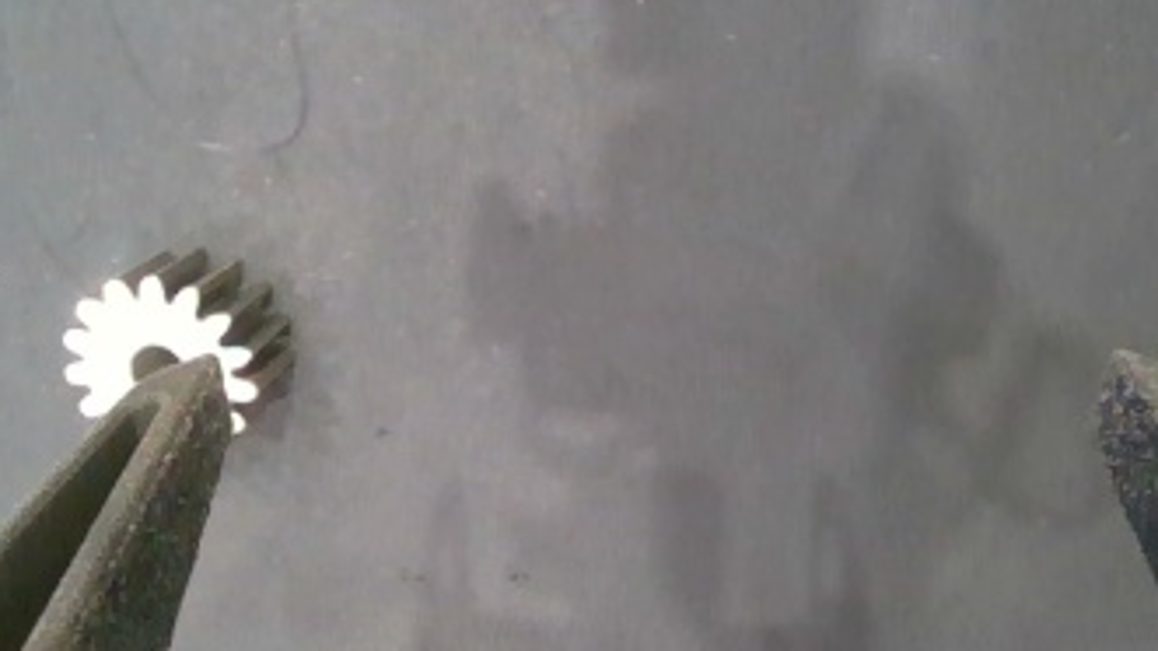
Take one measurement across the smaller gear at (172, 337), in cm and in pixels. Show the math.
True size ≈ 5.3 cm
Endpoints: (79, 326), (291, 351)
Size in the image = √((291 - 79)² + (351 - 326)²) = 213 px
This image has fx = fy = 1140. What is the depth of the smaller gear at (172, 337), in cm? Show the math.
Distance from the camera = focal length · true size / size in the image = 1140 · 5.3 / 213 = 28.4 cm
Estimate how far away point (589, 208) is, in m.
0.287
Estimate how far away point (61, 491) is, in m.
0.100
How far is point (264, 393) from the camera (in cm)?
30.4
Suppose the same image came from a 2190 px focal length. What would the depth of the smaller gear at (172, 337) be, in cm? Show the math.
Distance from the camera = focal length · true size / size in the image = 2190 · 5.3 / 213 = 54.5 cm
